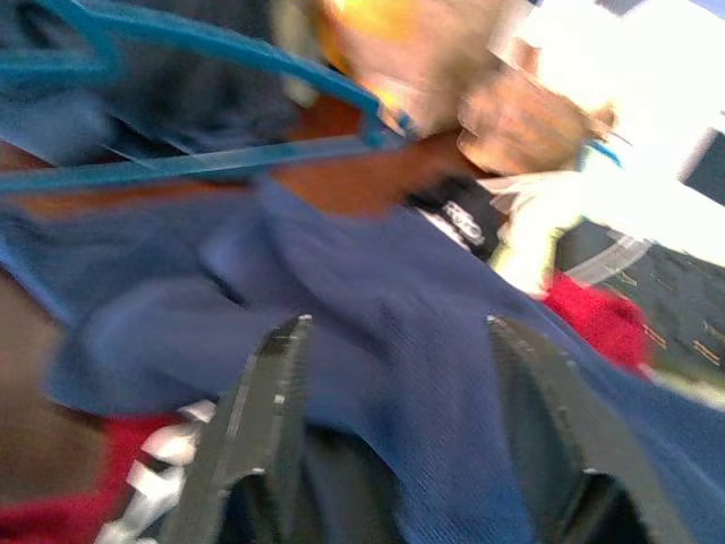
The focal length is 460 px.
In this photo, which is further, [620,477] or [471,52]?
[471,52]

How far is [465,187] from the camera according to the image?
0.351m

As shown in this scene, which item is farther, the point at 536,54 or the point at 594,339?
the point at 536,54

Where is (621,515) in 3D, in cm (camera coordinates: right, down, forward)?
(3.6, 3.5, 6.3)

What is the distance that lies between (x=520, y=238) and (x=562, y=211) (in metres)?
0.069

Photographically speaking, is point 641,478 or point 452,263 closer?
point 641,478

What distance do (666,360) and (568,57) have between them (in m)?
0.254

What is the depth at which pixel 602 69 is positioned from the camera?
14.67 inches

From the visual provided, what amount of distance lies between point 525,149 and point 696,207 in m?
0.194

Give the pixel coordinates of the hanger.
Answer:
(232, 47)

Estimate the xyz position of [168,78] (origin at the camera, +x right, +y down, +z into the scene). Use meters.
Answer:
(-0.127, -0.120, 0.293)

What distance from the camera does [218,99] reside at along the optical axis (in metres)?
0.323

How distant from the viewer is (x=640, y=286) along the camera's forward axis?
0.950ft

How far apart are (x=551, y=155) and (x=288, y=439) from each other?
1.339 feet

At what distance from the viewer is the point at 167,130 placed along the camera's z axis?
309 millimetres

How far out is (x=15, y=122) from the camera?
271mm

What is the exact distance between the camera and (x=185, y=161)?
32.3 cm

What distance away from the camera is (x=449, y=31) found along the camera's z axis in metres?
0.374
